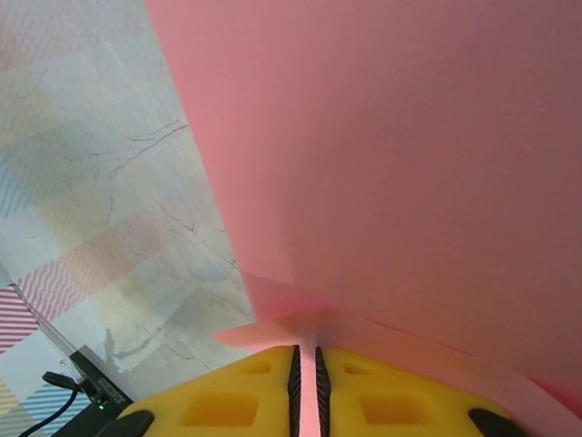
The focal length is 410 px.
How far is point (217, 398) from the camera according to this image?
0.072 m

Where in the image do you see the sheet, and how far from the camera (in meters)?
(422, 148), 0.051 meters

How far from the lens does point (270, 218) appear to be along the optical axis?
0.081 m

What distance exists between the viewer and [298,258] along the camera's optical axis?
0.268 feet

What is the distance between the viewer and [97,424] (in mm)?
374

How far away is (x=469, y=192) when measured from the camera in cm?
5.0

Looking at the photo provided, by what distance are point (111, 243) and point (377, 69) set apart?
0.140 metres

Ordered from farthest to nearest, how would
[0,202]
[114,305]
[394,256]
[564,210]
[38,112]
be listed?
[0,202]
[114,305]
[38,112]
[394,256]
[564,210]

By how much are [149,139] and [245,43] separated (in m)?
0.045

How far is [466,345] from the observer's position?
2.50 inches

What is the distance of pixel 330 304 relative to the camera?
0.270 feet

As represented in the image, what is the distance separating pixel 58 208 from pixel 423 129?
0.185 metres

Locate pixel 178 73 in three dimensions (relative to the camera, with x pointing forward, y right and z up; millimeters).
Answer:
(77, -21, 27)

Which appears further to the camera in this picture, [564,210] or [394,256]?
[394,256]

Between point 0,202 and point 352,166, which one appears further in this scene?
point 0,202

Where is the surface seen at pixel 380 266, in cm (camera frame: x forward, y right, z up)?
(6.7, 1.5, -0.8)

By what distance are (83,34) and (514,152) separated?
93 mm

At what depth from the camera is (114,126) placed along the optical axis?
106 mm
